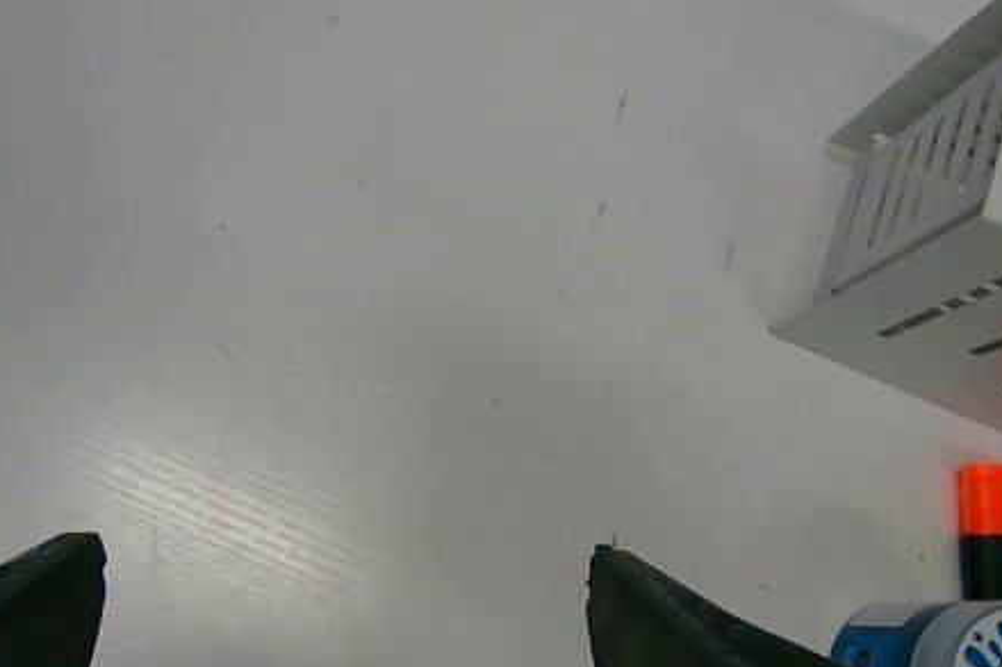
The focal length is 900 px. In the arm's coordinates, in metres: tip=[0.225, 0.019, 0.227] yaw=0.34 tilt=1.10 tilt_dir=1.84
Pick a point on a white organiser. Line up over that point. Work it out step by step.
White organiser: at (959, 294)
Going straight down, the gripper lands at: (287, 613)
Gap right in the picture ≈ 0.242 m
Gap up in the picture ≈ 0.116 m
Picture right, in the arm's axes = (cos(yaw), sin(yaw)) = (cos(0.34), sin(0.34)) = (0.943, 0.333)
Picture up, in the arm's axes = (-sin(yaw), cos(yaw)) = (-0.333, 0.943)
Move = gap right * picture right + gap up * picture up = 0.242 * (0.943, 0.333) + 0.116 * (-0.333, 0.943) = (0.190, 0.190) m
New position = tip + move = (0.225, 0.019) + (0.190, 0.190) = (0.415, 0.209) m
Distance to move = sqrt(0.190^2 + 0.190^2) = 0.269 m
Lined up before the move (within 0.02 m)? 0.269 >= 0.02, so no
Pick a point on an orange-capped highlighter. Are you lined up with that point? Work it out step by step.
Orange-capped highlighter: at (991, 488)
Going straight down, the gripper lands at: (287, 613)
Gap right in the picture ≈ 0.309 m
Gap up in the picture ≈ 0.058 m
Picture right, in the arm's axes = (cos(yaw), sin(yaw)) = (cos(0.34), sin(0.34)) = (0.943, 0.333)
Picture up, in the arm's axes = (-sin(yaw), cos(yaw)) = (-0.333, 0.943)
Move = gap right * picture right + gap up * picture up = 0.309 * (0.943, 0.333) + 0.058 * (-0.333, 0.943) = (0.272, 0.158) m
New position = tip + move = (0.225, 0.019) + (0.272, 0.158) = (0.497, 0.177) m
Distance to move = sqrt(0.272^2 + 0.158^2) = 0.315 m
Lined up (within 0.02 m)? 0.315 >= 0.02, so no
